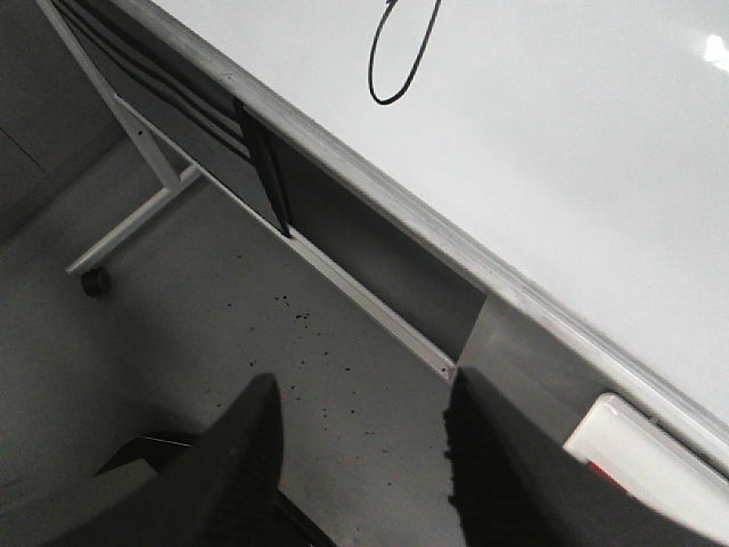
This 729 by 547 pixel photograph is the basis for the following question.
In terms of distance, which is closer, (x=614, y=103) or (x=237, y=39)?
(x=614, y=103)

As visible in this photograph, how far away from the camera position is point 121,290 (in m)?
1.231

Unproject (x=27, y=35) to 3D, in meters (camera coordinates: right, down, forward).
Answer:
(-0.600, -0.396, 0.989)

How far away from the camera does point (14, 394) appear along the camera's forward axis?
3.762ft

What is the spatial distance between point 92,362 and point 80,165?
0.452 meters

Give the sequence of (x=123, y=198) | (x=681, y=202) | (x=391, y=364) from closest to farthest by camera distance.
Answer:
(x=681, y=202), (x=391, y=364), (x=123, y=198)

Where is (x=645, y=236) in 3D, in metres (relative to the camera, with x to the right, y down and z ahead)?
(0.131, -0.012, 0.267)

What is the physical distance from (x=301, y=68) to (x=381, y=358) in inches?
33.71

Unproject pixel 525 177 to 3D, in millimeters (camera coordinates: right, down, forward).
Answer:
(83, -44, 295)

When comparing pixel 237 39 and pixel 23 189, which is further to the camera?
pixel 23 189

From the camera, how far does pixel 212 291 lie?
1223mm

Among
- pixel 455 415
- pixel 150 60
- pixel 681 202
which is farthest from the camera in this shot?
pixel 150 60

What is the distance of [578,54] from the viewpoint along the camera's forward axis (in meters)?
0.253

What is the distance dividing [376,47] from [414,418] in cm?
89.1

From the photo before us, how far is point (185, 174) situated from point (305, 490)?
0.712 m

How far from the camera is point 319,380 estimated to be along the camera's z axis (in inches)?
44.75

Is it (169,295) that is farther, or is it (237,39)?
(169,295)

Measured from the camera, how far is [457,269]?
13.46 inches

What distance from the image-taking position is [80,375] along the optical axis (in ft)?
3.796

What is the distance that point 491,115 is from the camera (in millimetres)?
295

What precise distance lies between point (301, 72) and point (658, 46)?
8.35 inches

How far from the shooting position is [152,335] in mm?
1186

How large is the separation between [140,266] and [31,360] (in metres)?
0.287
